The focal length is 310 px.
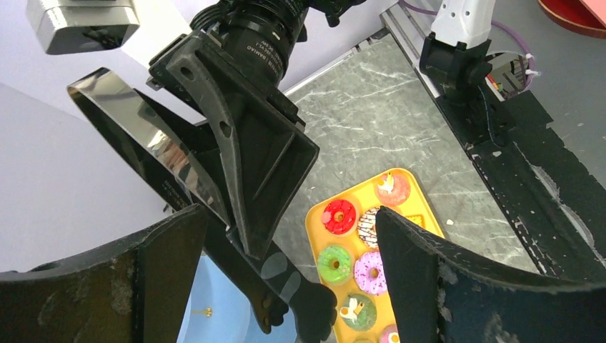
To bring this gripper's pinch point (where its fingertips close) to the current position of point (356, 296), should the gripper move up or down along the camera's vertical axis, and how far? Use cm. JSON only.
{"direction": "down", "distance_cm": 18.2}

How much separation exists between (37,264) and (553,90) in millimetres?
917

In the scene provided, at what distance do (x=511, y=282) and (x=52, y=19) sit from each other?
0.658ft

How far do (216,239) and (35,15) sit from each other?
0.156m

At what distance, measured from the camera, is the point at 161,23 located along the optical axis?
17.0 centimetres

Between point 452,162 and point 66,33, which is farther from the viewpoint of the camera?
point 452,162

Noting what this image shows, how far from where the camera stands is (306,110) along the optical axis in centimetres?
72.1

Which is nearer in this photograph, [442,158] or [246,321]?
[246,321]

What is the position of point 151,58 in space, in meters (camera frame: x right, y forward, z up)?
(-0.093, 0.189, 0.071)

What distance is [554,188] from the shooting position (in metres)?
0.433

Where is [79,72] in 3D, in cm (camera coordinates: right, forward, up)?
(-46.9, 64.3, 21.3)

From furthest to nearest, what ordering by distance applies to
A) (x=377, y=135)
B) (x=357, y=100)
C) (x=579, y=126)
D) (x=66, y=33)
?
1. (x=357, y=100)
2. (x=377, y=135)
3. (x=579, y=126)
4. (x=66, y=33)

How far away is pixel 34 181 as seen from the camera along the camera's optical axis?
0.598m

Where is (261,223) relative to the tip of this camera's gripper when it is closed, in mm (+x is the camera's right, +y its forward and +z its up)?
(-19, 38, -13)

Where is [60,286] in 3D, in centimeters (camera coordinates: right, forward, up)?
(-4.7, 5.9, -2.2)

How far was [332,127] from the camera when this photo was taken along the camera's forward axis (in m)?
0.666

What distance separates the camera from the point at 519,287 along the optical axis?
5.1cm

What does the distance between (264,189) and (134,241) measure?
9.9cm

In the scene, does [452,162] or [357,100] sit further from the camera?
[357,100]

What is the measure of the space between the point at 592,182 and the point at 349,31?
0.542 meters

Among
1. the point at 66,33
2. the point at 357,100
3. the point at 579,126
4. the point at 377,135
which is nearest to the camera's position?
the point at 66,33

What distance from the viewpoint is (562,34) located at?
19.57 inches

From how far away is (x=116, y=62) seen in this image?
0.645m

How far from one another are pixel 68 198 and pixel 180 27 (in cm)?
64.4

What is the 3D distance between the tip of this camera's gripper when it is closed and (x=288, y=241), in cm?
48.8

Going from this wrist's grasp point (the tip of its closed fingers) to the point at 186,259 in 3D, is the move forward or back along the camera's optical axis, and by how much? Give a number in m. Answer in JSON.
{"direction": "back", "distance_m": 0.028}

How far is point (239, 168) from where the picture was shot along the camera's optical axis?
0.565ft
